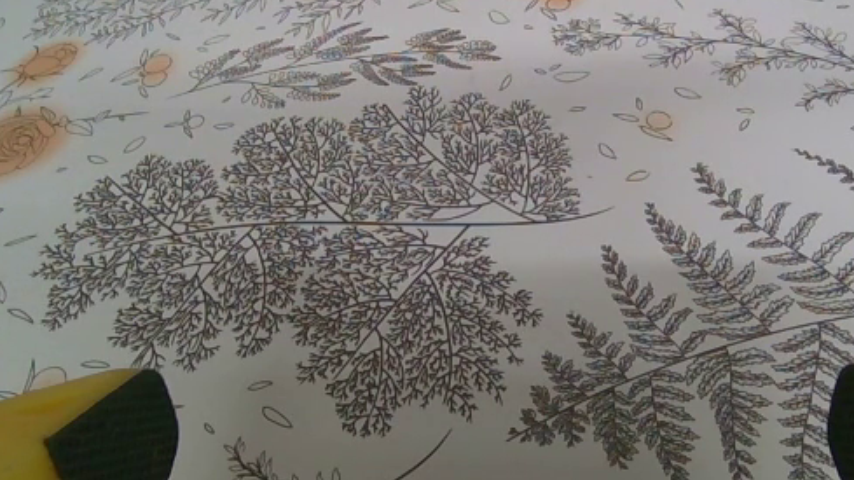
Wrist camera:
The remaining forward travel before the fingers are even with the sheet @ 500,131 is 12.0 cm.
